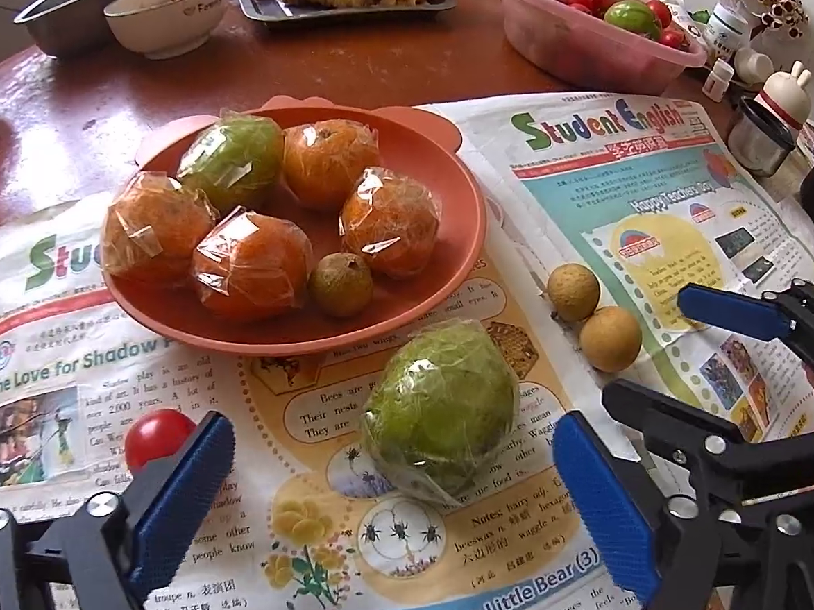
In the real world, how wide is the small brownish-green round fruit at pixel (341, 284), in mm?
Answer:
22 mm wide.
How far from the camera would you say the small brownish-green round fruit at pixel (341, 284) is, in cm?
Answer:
Around 14.6 cm.
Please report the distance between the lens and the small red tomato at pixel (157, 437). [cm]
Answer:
Its depth is about 10.9 cm.
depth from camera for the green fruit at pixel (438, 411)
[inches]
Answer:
The depth is 4.2 in.
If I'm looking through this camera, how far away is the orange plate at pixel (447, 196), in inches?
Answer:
7.0 in, roughly.
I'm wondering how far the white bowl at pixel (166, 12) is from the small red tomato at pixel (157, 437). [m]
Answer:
About 0.303 m apart.
